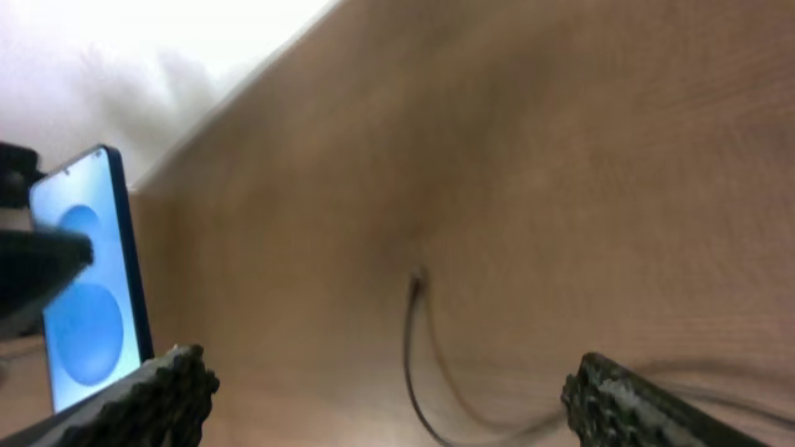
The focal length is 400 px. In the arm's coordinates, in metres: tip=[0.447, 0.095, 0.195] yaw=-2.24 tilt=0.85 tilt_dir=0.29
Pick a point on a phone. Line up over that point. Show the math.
Phone: pixel (97, 339)
Where the gripper would land: (623, 285)
Offset right in the picture ≈ -0.204 m
Offset up in the picture ≈ -0.030 m
Picture right, in the arm's axes = (cos(yaw), sin(yaw)) = (cos(-2.24), sin(-2.24)) = (-0.620, -0.784)
Picture up, in the arm's axes = (-sin(yaw), cos(yaw)) = (0.784, -0.620)
Move = offset right × picture right + offset up × picture up = -0.204 × (-0.620, -0.784) + (-0.030) × (0.784, -0.620) = (0.103, 0.179) m
New position = tip + move = (0.447, 0.095) + (0.103, 0.179) = (0.550, 0.274) m
Distance to move = √(0.103² + 0.179²) = 0.207 m
Lined up to begin with (within 0.02 m)? 0.207 ≥ 0.02, so no
